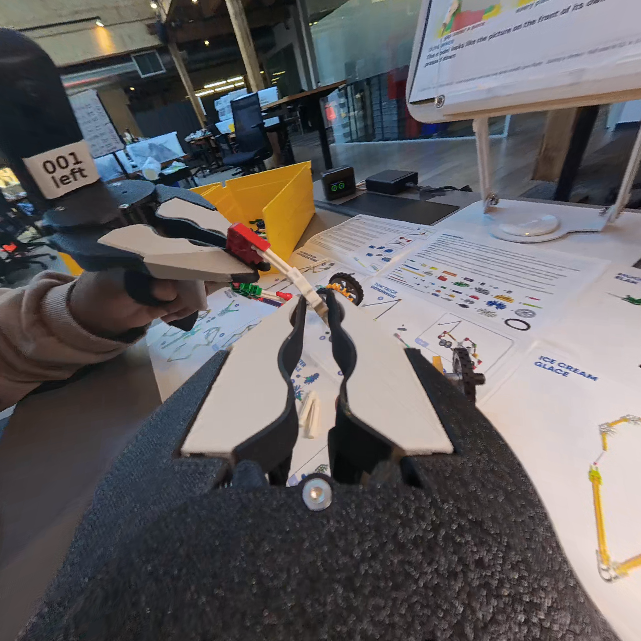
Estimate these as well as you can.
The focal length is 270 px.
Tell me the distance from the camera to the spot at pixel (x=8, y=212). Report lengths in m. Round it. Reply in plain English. Approximately 3.3 m.
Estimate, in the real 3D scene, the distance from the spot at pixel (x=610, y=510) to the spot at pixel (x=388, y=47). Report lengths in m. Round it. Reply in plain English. The distance is about 5.6 m.
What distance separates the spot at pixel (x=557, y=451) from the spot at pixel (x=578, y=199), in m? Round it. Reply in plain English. Looks like 2.3 m.
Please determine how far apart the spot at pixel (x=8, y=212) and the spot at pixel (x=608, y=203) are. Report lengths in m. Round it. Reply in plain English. Around 5.8 m.
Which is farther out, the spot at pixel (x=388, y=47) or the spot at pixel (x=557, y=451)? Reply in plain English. the spot at pixel (x=388, y=47)
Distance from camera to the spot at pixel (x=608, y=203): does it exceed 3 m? no
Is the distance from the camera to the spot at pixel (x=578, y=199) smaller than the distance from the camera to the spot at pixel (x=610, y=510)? no
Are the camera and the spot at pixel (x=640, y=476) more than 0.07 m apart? yes
